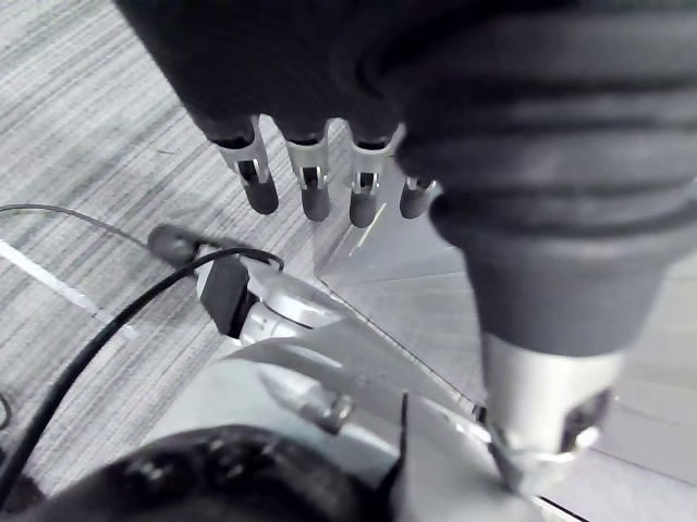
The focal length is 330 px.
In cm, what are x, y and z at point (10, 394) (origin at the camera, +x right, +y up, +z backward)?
(-48.9, -17.5, -45.9)

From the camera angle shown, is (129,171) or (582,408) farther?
(129,171)

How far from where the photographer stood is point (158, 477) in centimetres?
8.0

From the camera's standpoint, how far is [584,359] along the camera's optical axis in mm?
61

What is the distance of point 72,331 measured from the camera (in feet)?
1.628

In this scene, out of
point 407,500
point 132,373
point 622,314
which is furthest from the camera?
point 132,373

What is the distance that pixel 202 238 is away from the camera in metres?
0.464

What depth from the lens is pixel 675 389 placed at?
25.0 cm

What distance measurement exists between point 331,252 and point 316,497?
57.2 centimetres

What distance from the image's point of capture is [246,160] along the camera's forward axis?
0.141 metres

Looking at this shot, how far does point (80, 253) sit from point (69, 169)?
13.5cm

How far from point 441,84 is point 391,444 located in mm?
87

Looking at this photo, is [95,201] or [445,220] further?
[95,201]

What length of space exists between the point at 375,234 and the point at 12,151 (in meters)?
0.559

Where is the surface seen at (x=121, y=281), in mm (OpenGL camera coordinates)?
(-375, -17, -526)

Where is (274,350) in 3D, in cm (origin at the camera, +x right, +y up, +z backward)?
(-3.2, -3.2, -13.0)

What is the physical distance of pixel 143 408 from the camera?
0.522m

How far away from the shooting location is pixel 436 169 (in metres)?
0.057

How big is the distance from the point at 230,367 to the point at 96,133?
603 mm

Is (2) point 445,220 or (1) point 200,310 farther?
(1) point 200,310

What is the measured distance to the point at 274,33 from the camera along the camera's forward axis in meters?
0.057

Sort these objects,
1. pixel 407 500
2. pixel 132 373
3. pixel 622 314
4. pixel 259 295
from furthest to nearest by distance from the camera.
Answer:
pixel 132 373 > pixel 259 295 > pixel 407 500 > pixel 622 314

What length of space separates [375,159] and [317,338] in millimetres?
85
